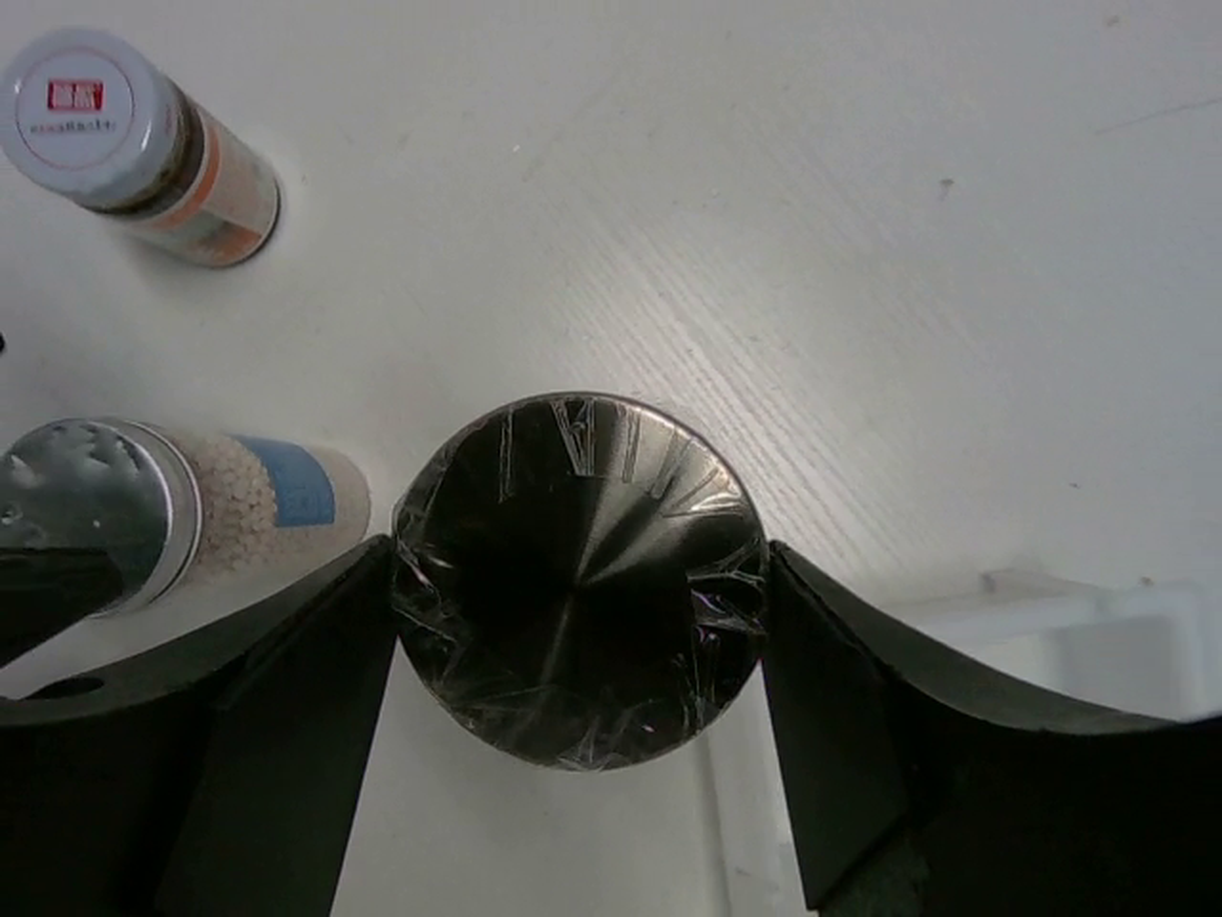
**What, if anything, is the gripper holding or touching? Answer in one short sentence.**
Its jaws are touching a round, dark metallic object covered in clear plastic film.

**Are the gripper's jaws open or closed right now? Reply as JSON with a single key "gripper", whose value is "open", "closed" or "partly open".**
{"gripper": "partly open"}

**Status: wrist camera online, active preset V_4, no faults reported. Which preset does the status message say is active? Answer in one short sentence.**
The active preset is V_4.

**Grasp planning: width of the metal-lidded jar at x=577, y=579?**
65 mm

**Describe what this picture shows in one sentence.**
A black gripper has its two jaws on either side of a round, dark, shiny metallic object wrapped in clear plastic, with two small jars to the left and a white plastic tray at the lower right on a white surface.

